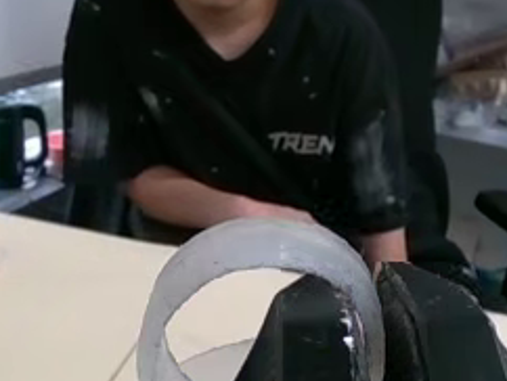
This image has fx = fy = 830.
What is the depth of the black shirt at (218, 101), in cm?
100.5
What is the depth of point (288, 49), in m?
0.965
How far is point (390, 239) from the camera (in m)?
1.036
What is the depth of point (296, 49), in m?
0.967
